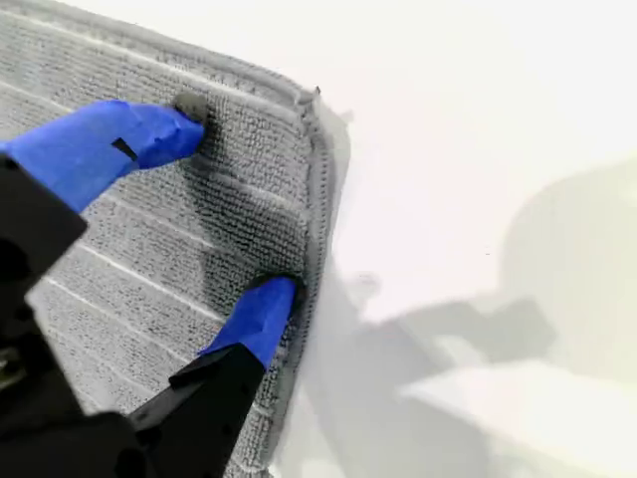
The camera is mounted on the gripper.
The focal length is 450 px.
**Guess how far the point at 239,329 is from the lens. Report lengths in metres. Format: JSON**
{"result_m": 0.111}

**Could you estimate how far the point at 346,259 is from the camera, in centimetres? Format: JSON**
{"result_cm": 13.4}

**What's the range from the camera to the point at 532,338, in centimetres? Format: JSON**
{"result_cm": 11.4}

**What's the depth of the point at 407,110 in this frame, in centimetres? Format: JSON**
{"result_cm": 11.5}

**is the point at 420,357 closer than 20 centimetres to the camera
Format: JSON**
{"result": true}

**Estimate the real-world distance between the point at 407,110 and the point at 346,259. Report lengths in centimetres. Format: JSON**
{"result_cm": 4.6}

